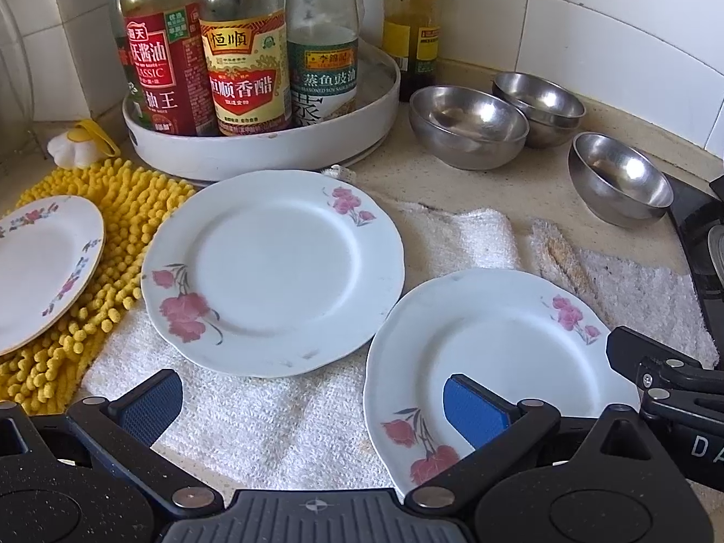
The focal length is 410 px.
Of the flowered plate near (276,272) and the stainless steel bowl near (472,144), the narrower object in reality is the stainless steel bowl.
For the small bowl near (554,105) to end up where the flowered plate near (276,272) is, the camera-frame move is 29.9 centimetres left, 19.8 centimetres down and 10.9 centimetres back.
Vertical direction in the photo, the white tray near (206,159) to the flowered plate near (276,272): down.
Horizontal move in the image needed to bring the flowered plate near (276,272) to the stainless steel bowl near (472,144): right.
